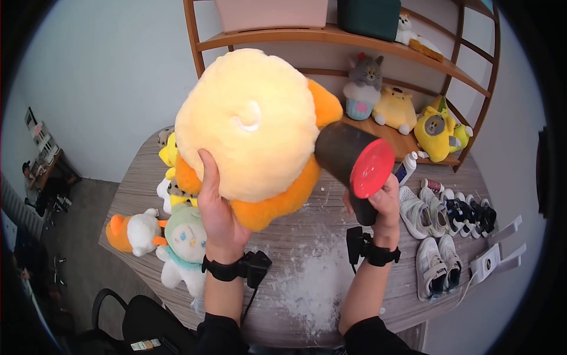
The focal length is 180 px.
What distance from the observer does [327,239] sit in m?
0.44

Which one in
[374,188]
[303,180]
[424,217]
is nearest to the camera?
[374,188]

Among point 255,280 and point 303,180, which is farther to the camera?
point 255,280

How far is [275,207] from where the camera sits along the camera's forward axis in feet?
0.68

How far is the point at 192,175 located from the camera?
0.21 metres

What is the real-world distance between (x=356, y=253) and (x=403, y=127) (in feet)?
1.84

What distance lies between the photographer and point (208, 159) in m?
0.18

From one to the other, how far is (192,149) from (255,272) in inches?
7.45

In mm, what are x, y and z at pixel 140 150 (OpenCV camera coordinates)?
(-699, -115, 752)

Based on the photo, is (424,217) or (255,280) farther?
(424,217)

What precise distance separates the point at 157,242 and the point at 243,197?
39.7cm

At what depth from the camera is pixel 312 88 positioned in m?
0.19

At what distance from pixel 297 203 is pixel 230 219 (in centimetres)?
8.5

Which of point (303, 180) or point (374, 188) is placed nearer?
point (374, 188)

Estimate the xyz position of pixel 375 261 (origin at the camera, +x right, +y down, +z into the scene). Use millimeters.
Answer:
(168, 148, 241)

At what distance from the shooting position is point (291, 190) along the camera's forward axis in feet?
0.67

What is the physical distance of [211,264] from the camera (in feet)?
0.76

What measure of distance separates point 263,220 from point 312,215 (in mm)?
297

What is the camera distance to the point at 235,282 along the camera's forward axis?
0.843 feet

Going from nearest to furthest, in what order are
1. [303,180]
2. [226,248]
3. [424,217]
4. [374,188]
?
[374,188] → [303,180] → [226,248] → [424,217]

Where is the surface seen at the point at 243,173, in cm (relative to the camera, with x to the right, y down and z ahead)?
(-3.1, 0.0, 17.9)

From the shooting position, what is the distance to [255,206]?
20.7 centimetres

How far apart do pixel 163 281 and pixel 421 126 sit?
0.95 metres
